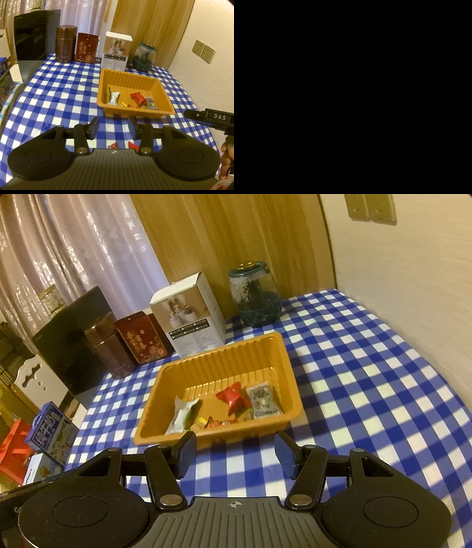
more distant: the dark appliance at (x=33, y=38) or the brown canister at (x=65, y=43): The dark appliance
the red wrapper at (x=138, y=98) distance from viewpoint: 41.0 cm
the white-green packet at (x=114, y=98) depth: 38.9 cm
